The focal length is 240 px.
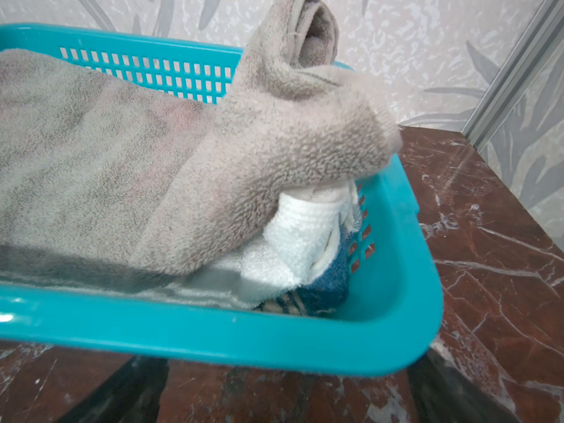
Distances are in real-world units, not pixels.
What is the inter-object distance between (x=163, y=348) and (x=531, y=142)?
0.495 meters

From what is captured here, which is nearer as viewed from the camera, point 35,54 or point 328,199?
point 328,199

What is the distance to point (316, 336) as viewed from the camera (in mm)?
70

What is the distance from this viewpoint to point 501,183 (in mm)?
313

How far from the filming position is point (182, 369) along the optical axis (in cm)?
14.8

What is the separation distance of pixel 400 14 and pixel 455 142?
0.194 metres

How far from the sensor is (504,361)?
0.169 metres

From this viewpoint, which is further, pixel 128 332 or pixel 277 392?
pixel 277 392

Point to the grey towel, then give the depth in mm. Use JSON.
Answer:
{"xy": [100, 147], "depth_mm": 194}

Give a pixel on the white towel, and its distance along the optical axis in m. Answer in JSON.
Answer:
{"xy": [301, 235], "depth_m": 0.096}

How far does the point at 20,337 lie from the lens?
0.217ft

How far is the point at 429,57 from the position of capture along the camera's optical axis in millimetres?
366

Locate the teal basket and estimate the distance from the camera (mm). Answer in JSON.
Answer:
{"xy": [210, 330], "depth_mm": 68}

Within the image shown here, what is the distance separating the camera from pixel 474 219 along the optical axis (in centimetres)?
26.3

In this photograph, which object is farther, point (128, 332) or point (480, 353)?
point (480, 353)

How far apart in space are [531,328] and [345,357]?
0.728 feet

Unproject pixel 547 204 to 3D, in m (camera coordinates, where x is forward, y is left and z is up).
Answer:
(0.312, -0.351, 0.009)

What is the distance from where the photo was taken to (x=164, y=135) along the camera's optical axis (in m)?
0.214

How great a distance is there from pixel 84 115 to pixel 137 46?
0.266 feet

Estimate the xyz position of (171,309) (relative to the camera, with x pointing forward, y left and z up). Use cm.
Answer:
(7.1, 3.3, -2.7)
